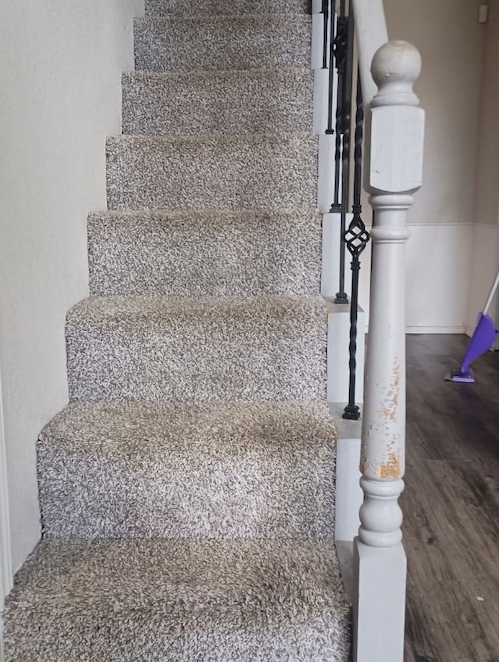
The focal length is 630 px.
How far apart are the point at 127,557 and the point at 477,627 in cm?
79

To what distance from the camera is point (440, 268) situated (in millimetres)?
4500

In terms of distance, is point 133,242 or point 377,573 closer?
point 377,573

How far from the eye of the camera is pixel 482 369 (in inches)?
140

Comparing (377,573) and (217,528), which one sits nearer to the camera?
(377,573)

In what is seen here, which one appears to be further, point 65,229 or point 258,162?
point 258,162

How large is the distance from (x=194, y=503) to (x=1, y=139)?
733 millimetres

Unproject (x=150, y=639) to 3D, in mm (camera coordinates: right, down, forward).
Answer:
(-156, 485, 989)

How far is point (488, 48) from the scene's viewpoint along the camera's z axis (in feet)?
13.8

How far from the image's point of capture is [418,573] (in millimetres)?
1587

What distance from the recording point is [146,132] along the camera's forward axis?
79.4 inches

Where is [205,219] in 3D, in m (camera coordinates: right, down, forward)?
(-0.11, -0.29, 1.61)

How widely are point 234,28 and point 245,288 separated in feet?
3.81

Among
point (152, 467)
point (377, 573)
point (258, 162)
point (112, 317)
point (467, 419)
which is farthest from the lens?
point (467, 419)

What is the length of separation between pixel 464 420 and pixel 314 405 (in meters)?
1.53

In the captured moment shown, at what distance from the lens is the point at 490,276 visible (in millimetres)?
4152

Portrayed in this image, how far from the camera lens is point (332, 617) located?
997 mm

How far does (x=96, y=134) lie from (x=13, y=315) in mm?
778

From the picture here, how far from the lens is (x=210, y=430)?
4.08ft

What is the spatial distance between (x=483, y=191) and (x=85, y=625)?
402 cm

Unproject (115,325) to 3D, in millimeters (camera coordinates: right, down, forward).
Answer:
(-293, -13, 1371)

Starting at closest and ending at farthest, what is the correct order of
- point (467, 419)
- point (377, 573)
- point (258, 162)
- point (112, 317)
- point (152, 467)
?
point (377, 573) < point (152, 467) < point (112, 317) < point (258, 162) < point (467, 419)

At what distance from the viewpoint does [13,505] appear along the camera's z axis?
3.46 ft
